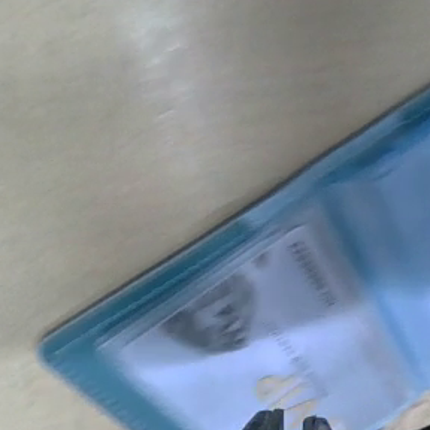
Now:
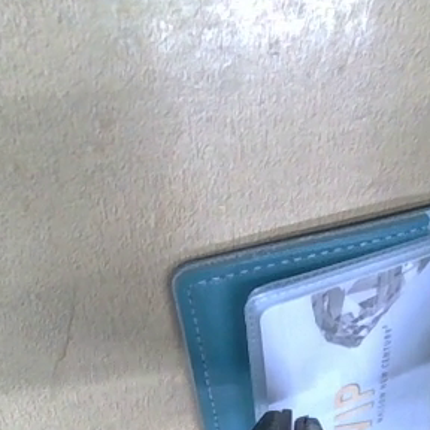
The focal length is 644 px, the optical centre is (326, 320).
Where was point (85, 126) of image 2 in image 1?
out of view
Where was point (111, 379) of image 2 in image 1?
out of view
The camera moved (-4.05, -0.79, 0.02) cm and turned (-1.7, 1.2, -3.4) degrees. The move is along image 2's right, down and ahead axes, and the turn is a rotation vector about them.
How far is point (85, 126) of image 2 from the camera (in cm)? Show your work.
In image 1: out of view, so can't triangulate
Depth: about 10.6 cm
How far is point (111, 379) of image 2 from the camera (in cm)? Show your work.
In image 1: out of view, so can't triangulate
Depth: about 14.7 cm
